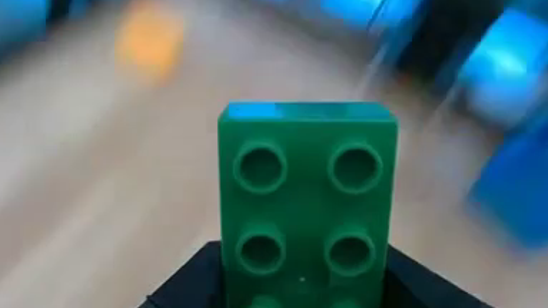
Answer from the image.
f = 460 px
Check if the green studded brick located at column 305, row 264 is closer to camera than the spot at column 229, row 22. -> Yes.
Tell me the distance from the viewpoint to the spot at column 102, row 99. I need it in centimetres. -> Approximately 42.8 centimetres.
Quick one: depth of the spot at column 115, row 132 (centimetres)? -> Approximately 40.9 centimetres.
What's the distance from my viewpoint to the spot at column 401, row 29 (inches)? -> Approximately 25.1 inches.
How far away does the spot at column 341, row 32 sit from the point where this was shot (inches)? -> Approximately 25.4 inches.
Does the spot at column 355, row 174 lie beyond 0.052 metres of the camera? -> Yes.
